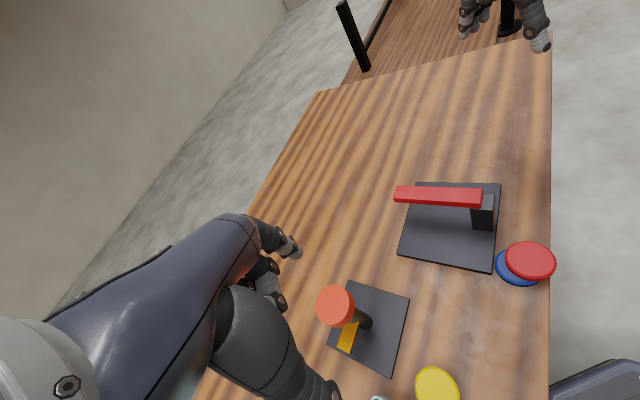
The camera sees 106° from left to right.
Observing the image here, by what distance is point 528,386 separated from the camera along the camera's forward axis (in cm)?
31.9

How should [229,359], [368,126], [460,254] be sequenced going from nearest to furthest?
[229,359] → [460,254] → [368,126]

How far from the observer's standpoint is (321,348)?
47.6cm

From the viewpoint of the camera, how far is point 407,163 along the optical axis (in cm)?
61.8

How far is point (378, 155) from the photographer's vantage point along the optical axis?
0.685 m

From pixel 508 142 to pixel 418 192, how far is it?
25.7 cm

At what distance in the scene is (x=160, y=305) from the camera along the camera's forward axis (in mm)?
68

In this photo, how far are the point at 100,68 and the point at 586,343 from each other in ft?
17.338

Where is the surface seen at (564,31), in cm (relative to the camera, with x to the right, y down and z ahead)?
(155.5, -107.2, 155.3)

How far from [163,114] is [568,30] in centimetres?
489.3

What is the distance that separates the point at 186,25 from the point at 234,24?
41.42 inches

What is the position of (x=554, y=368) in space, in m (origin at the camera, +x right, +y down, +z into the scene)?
(0.787, 0.566, 0.820)

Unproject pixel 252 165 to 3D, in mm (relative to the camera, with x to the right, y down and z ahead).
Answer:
(-731, -374, 2646)

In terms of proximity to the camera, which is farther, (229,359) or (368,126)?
(368,126)

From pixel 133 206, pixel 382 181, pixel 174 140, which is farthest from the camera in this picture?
pixel 174 140

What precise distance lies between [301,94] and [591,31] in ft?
7.982

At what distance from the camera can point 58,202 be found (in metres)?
3.192

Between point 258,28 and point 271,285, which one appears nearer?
point 271,285

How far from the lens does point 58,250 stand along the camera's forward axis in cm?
322.1

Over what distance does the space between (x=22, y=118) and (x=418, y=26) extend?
4519 millimetres

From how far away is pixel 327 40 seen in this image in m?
3.585

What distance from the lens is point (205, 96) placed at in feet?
15.065

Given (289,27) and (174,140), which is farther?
(289,27)
